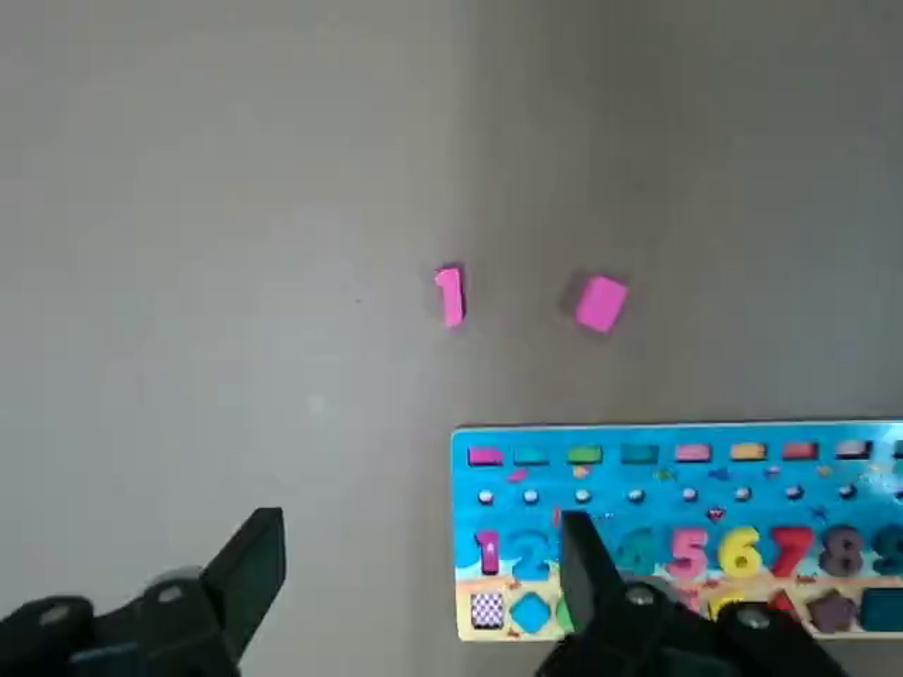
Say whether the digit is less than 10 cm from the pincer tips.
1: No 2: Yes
1
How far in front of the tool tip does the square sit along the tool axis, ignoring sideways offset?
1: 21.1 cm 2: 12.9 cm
1
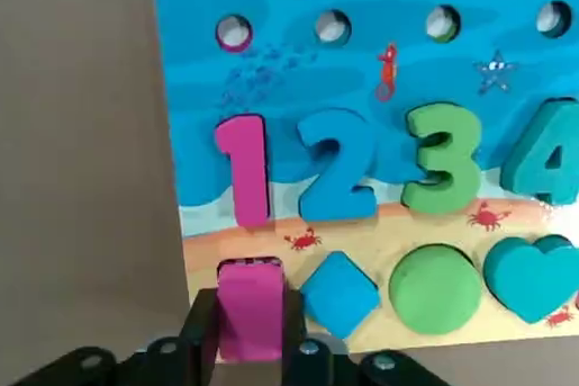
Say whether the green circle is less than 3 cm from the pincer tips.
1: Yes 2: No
2
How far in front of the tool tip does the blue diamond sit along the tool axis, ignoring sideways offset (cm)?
1.0 cm
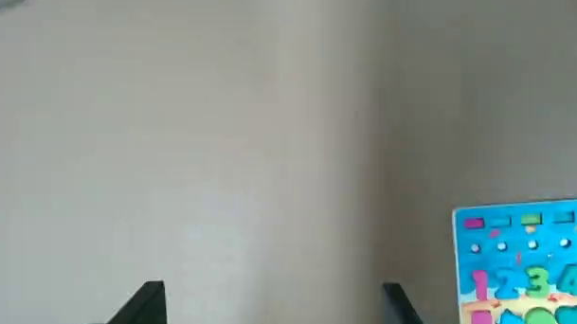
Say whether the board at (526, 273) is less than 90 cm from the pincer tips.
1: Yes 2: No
1
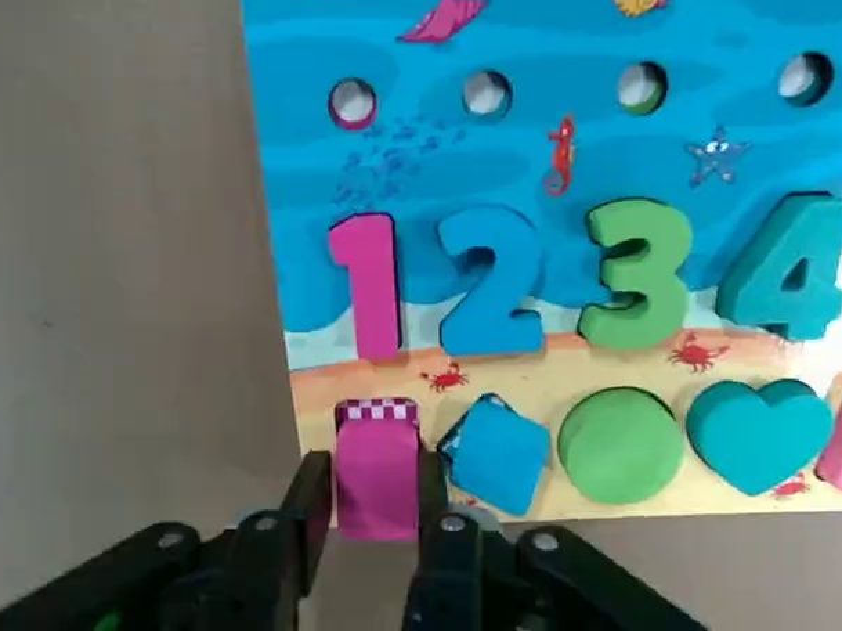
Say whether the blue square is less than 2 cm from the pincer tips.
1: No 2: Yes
1
